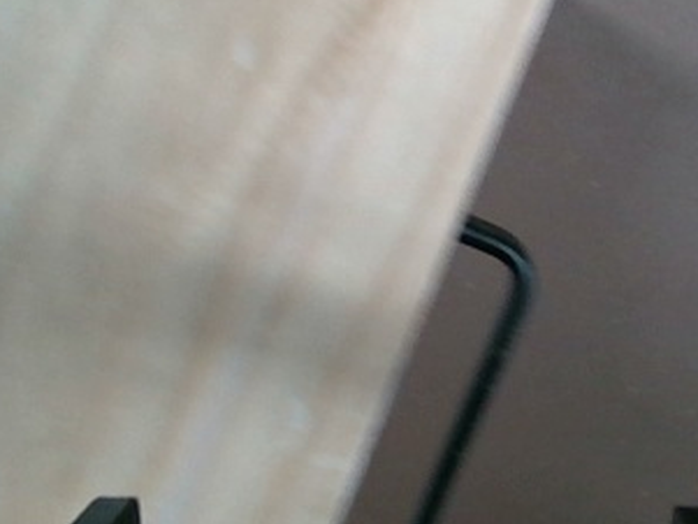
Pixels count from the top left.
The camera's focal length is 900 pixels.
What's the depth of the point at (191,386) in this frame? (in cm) 23.7 cm.
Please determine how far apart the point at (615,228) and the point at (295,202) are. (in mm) 247 mm.
